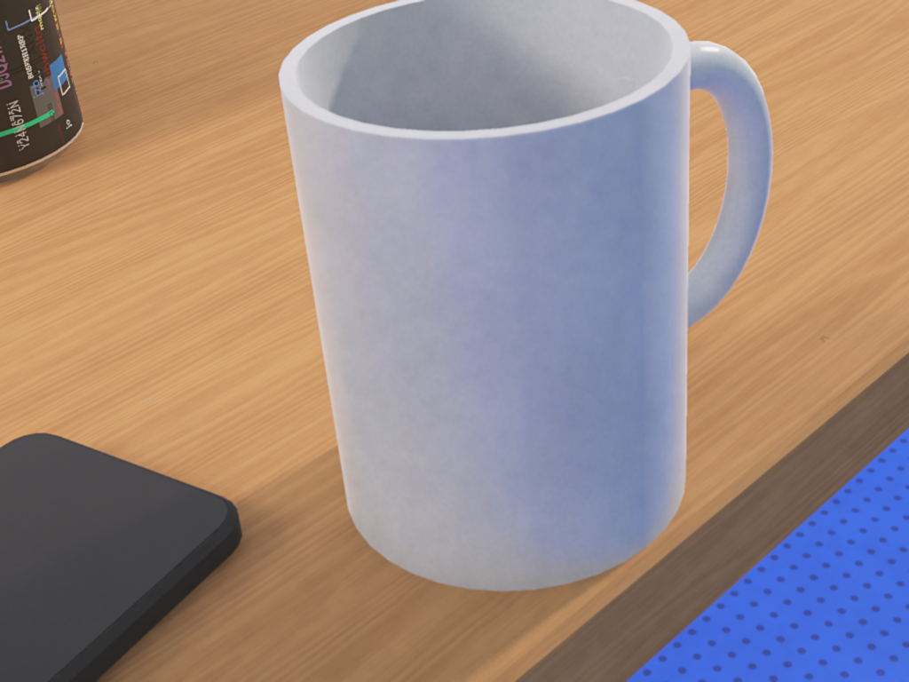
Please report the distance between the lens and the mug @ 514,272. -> It's 0.233 m away.
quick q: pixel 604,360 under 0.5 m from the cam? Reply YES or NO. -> YES
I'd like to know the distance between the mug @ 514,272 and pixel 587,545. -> Around 0.066 m.
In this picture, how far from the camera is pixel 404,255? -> I'd say 0.235 m.
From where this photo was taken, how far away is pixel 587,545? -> That's 0.269 m.
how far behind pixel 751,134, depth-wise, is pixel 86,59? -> by 0.261 m
